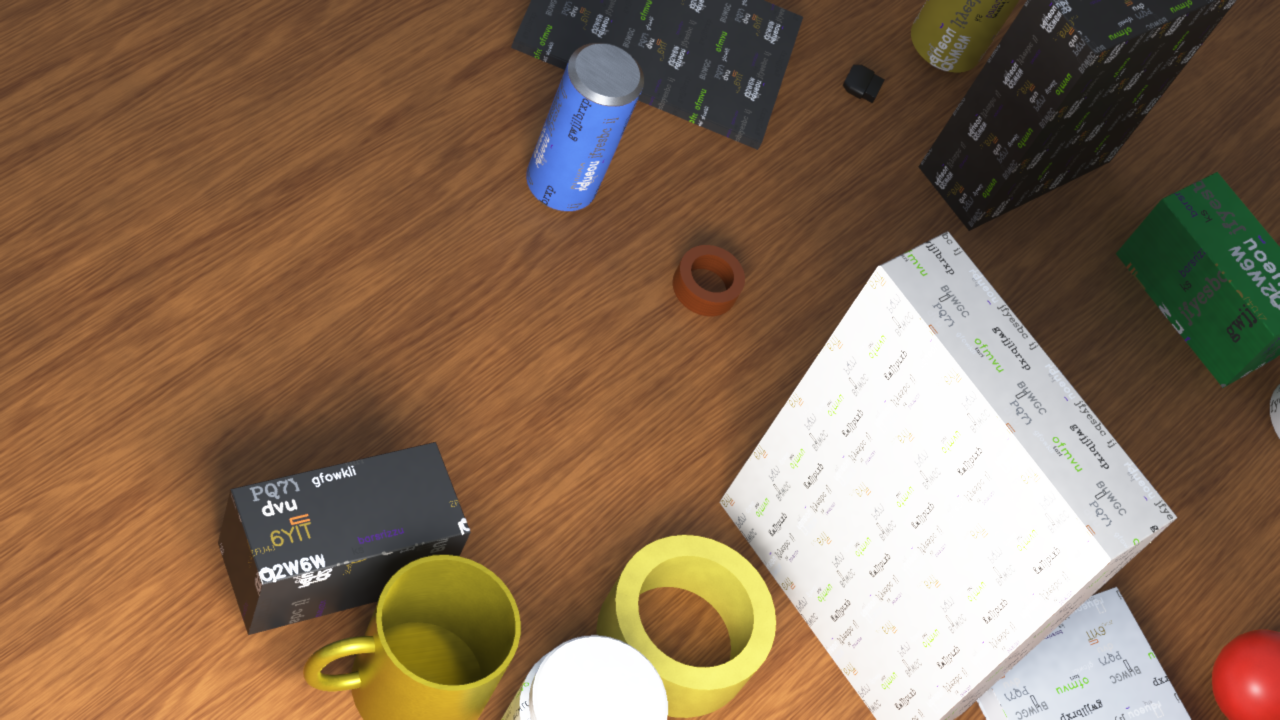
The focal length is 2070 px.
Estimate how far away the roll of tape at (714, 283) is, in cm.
145.2
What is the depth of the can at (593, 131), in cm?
140.8
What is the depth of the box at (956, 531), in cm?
120.4
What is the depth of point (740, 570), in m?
1.321
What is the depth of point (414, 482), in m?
1.257
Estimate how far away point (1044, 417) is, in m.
1.131
